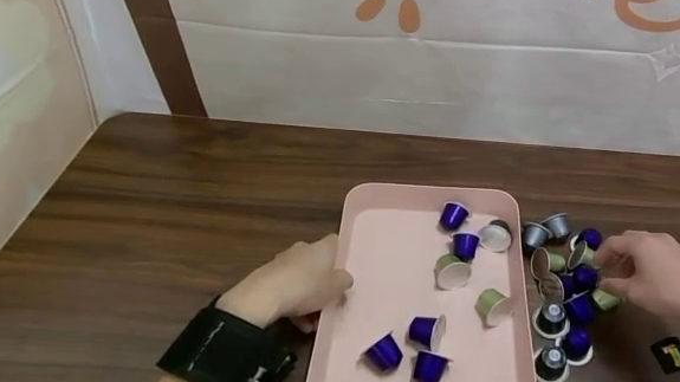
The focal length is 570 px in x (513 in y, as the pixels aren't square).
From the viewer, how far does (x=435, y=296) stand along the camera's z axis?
58.3 cm

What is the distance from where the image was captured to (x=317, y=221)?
675mm

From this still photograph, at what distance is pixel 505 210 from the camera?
2.008 feet

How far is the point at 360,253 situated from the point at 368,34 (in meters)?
0.263

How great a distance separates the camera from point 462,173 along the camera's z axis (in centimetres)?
68.5

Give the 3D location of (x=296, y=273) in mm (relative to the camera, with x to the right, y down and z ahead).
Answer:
(-32, 74, 512)

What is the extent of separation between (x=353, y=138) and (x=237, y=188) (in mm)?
154

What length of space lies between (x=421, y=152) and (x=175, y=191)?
0.948ft

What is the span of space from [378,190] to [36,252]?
33.0 cm

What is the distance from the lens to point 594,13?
0.561m

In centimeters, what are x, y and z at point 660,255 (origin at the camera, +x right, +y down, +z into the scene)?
(26.7, 6.5, 44.9)

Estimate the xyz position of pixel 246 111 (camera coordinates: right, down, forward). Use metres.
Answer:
(-0.116, -0.114, 0.766)

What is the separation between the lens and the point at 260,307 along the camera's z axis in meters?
0.480

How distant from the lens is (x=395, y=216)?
643 mm

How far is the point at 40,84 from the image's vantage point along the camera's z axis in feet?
2.061

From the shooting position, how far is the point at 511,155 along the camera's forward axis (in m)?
0.733
